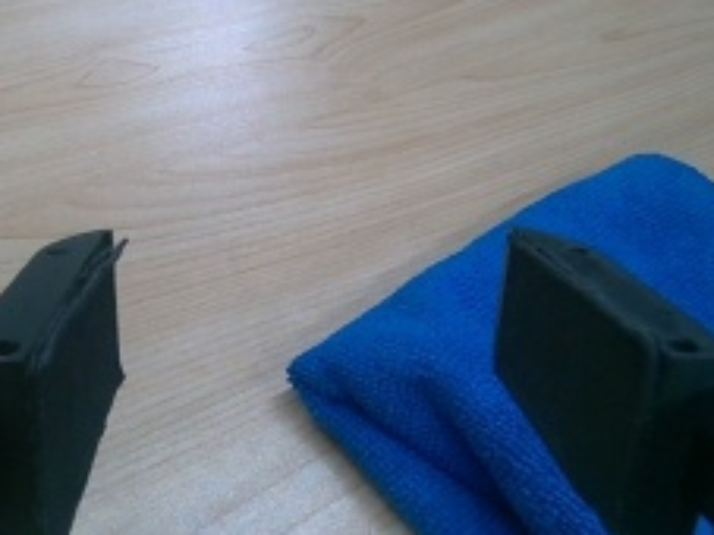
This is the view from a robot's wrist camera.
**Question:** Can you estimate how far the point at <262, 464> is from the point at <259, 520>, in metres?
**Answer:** roughly 0.013 metres

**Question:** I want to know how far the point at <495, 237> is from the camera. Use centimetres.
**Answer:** roughly 20.0 centimetres

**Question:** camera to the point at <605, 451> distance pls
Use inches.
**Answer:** roughly 3.2 inches

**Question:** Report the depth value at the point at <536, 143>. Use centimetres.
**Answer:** roughly 27.2 centimetres

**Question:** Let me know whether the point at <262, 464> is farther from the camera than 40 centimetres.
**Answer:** no

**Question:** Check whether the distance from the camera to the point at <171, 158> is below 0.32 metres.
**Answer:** yes

